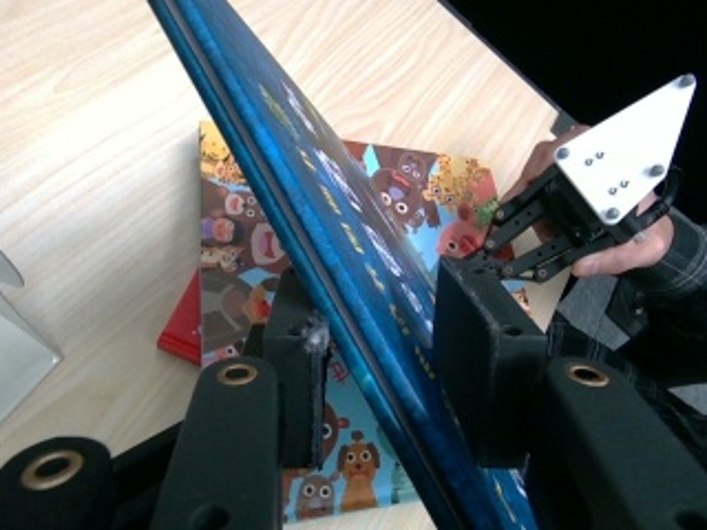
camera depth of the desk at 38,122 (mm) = 322
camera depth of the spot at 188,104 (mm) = 375
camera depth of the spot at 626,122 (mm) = 269
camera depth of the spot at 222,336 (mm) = 287
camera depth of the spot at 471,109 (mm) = 513
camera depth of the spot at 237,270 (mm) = 308
